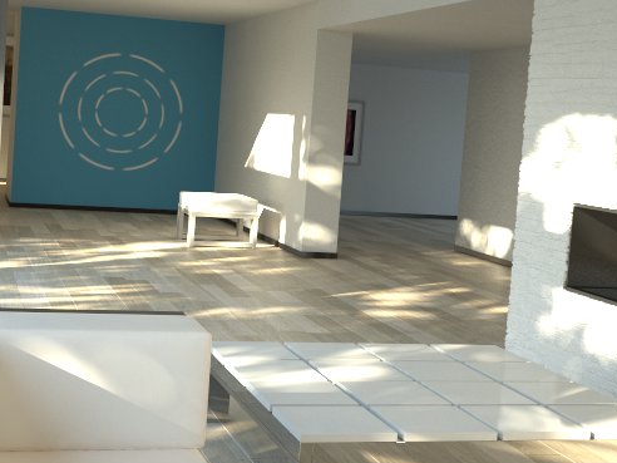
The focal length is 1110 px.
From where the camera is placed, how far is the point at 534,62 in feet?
18.2

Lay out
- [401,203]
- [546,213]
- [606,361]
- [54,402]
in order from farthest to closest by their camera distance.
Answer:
[401,203], [546,213], [606,361], [54,402]

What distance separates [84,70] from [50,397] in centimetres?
1005

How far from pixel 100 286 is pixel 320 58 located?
3192mm

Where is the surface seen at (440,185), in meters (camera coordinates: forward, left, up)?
(14.82, -1.75, 0.62)

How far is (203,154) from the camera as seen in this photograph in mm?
12694

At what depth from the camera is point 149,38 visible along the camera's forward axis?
12349 millimetres

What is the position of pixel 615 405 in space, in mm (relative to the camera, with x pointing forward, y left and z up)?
(3736, -1008, -572)

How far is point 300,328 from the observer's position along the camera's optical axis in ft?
20.8

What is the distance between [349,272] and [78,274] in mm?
2235

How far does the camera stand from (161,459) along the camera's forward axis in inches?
101

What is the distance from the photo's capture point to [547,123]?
5416mm

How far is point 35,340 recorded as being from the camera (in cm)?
252

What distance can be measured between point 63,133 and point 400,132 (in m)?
4.59

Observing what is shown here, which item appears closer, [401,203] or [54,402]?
[54,402]

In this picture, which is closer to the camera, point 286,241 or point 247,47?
point 286,241

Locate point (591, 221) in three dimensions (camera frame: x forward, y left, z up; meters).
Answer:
(5.22, -1.31, 0.05)

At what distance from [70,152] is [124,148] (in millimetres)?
603

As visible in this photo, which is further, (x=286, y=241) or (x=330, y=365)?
(x=286, y=241)

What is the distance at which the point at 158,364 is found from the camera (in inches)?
103

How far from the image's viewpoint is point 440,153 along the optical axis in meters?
14.8

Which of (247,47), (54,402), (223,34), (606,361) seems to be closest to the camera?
(54,402)

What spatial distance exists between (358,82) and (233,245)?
5.03m
